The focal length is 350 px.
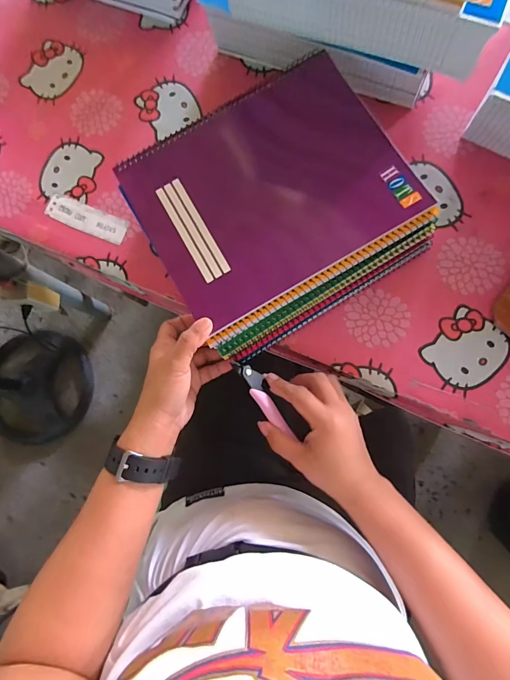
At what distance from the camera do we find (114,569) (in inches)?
11.33

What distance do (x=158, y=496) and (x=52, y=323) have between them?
1216mm

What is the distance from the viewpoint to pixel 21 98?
1.463ft

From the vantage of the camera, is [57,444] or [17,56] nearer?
[17,56]

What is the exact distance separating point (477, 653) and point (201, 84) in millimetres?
632

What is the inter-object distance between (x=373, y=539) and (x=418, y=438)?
88.4 centimetres

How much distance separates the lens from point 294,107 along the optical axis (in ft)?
1.162

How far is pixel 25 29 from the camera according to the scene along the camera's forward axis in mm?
459

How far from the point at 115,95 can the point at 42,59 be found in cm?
11.8

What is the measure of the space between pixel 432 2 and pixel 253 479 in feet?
1.640

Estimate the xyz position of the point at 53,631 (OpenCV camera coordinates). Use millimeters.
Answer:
(-150, 217, 257)

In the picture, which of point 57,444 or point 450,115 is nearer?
point 450,115

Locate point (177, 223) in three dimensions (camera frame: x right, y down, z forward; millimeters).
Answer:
(-77, -115, 343)

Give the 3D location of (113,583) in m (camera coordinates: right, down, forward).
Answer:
(-0.118, 0.203, 0.287)

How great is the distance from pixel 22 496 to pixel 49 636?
1.187 meters

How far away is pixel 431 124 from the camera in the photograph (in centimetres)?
39.7

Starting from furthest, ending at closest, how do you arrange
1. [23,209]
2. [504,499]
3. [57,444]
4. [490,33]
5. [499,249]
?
[57,444] > [504,499] > [23,209] > [499,249] > [490,33]

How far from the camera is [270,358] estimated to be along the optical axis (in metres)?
0.463

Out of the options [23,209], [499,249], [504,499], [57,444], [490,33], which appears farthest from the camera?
[57,444]

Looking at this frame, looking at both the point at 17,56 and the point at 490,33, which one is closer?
the point at 490,33

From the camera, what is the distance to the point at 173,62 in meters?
0.435

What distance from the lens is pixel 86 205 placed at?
0.420 metres

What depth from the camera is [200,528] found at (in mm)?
348
